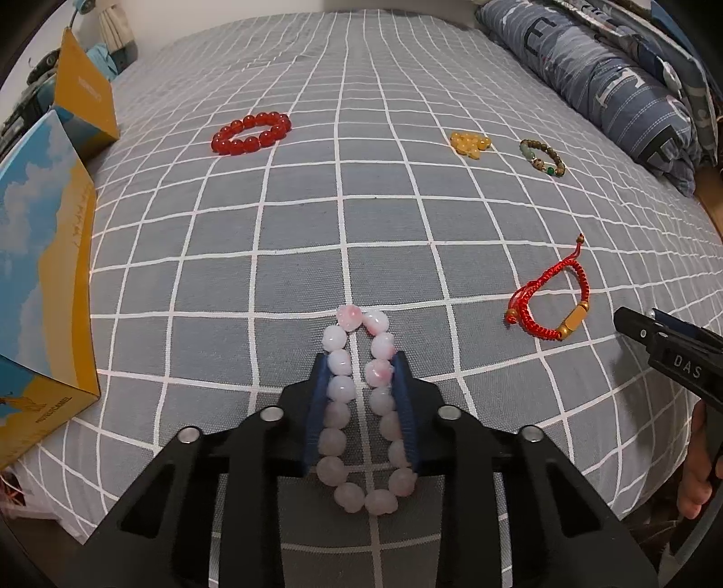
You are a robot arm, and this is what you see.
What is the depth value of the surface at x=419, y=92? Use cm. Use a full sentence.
From the viewpoint of this photo, the surface at x=419, y=92 is 28 centimetres away.
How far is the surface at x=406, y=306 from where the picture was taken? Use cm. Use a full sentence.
Measured from the camera, the surface at x=406, y=306 is 13 centimetres away.
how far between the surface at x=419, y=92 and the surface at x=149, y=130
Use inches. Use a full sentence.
The surface at x=419, y=92 and the surface at x=149, y=130 are 14 inches apart.
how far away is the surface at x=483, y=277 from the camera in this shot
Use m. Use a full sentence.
The surface at x=483, y=277 is at a depth of 0.14 metres.
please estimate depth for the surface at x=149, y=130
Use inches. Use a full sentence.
The surface at x=149, y=130 sits 9 inches from the camera.
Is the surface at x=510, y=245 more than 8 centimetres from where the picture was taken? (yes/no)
yes
